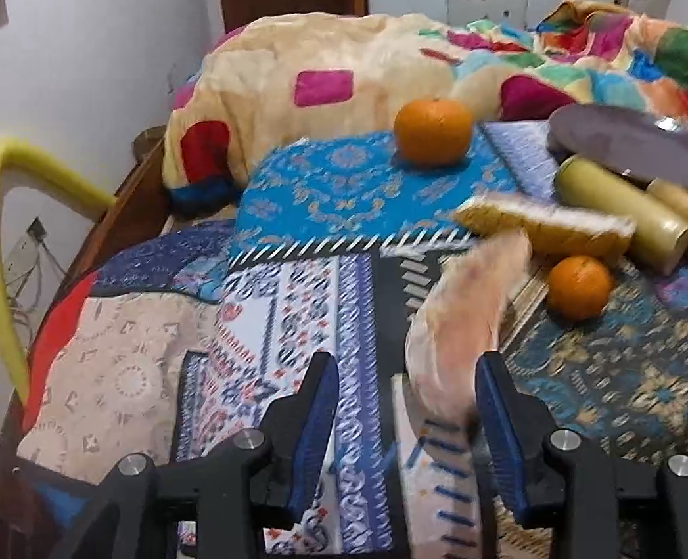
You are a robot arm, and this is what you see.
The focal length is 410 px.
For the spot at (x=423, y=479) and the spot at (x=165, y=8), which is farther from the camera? the spot at (x=165, y=8)
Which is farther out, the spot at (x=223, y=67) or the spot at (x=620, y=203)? the spot at (x=223, y=67)
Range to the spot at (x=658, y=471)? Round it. approximately 6 centimeters
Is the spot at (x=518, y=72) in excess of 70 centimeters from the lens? no
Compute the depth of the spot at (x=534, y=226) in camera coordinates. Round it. approximately 20 centimeters
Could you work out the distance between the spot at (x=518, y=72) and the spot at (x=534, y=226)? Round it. approximately 42 centimeters
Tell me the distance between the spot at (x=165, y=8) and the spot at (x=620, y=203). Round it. approximately 227 centimeters
